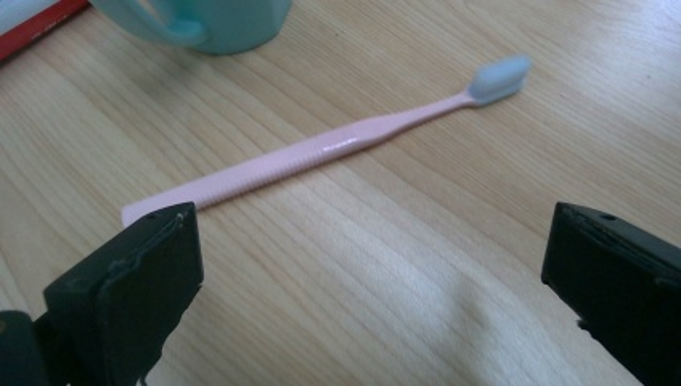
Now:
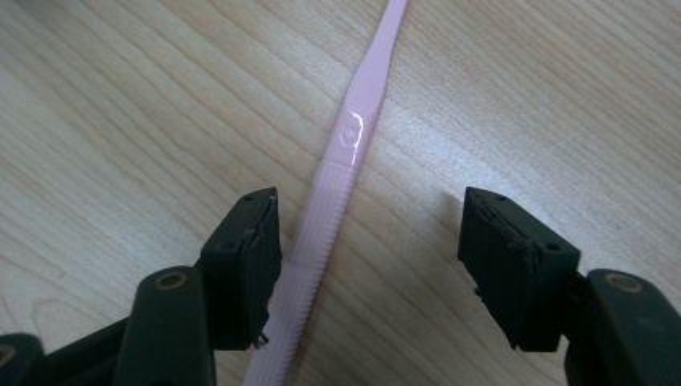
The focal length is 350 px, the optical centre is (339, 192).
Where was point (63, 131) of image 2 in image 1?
[160, 179]
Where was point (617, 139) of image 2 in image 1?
[610, 199]
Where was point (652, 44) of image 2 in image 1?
[616, 137]
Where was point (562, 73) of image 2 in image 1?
[557, 153]
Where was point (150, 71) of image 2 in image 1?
[240, 140]
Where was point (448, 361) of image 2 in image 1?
out of view
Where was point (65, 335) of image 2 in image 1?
hidden
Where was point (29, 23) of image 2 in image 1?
[153, 106]
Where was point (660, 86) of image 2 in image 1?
[630, 164]
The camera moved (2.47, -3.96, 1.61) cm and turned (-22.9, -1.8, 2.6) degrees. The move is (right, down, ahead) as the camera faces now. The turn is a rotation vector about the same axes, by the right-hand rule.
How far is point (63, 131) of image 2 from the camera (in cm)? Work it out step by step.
In image 1: (160, 179)
Lens distortion: small
With the camera's turn undone = (160, 179) rotated by (22.9, 1.8, -2.6) degrees = (154, 39)
Shift in y = 39 - 131 = -92 px
Pixels from centre = 39 - 192 = -153 px
Depth = (focal length * move down - pixels from centre * move ahead) / shift = (350 * (-3.96) - (-153) * 1.61) / (-92) = (-1386 - (-246.33)) / (-92) = -1139.67 / (-92) = 12.4 cm
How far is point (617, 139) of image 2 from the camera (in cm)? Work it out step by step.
In image 1: (610, 199)
Lens distortion: small
With the camera's turn undone = (610, 199) rotated by (22.9, 1.8, -2.6) degrees = (649, 36)
Shift in y = 36 - 139 = -103 px
Pixels from centre = 36 - 192 = -156 px
Depth = (focal length * move down - pixels from centre * move ahead) / shift = (350 * (-3.96) - (-156) * 1.61) / (-103) = (-1386 - (-251.16)) / (-103) = -1134.84 / (-103) = 11.0 cm
